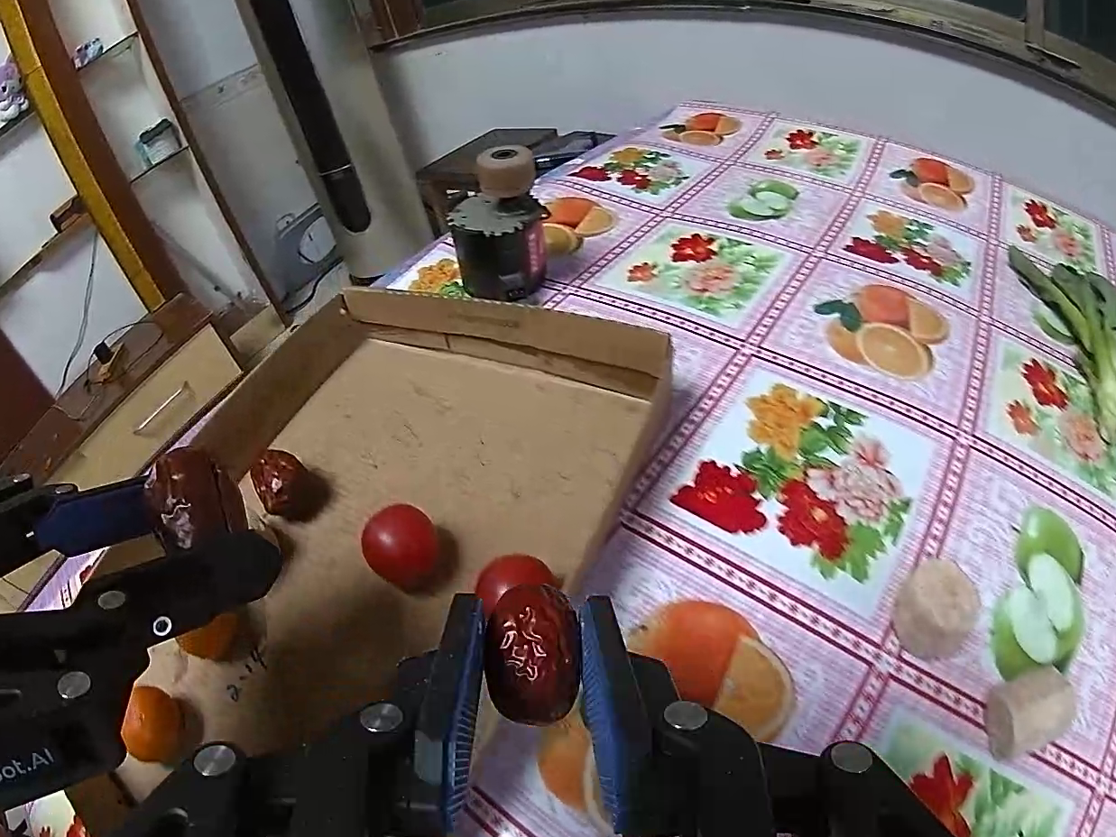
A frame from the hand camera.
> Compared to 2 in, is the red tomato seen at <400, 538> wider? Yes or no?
no
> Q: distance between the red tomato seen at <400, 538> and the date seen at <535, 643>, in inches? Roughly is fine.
Looks like 4 in.
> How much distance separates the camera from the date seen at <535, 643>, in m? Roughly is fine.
0.11 m.
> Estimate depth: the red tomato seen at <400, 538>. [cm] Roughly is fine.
The depth is 20 cm.
